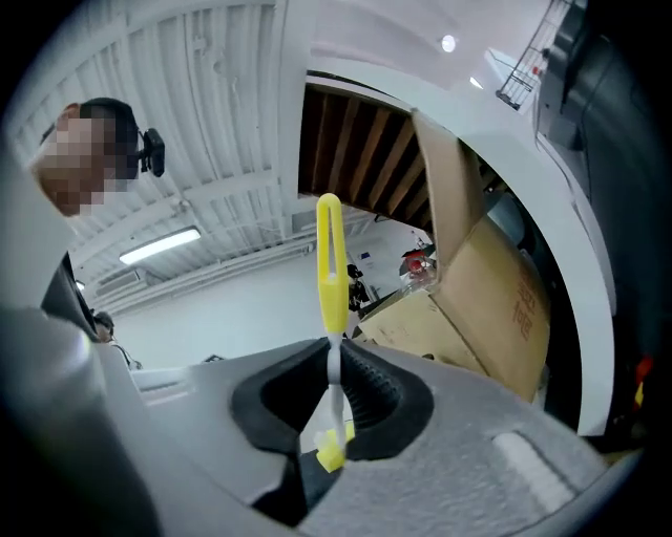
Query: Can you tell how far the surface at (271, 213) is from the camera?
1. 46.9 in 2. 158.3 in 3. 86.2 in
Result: 3
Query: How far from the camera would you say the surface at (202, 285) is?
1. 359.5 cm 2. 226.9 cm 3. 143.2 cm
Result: 2
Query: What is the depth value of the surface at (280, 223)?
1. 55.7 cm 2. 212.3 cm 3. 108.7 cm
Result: 2
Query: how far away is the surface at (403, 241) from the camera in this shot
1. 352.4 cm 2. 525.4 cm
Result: 1
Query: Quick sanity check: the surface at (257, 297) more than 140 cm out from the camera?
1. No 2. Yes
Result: 2
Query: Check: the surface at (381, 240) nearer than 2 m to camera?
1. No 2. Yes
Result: 1
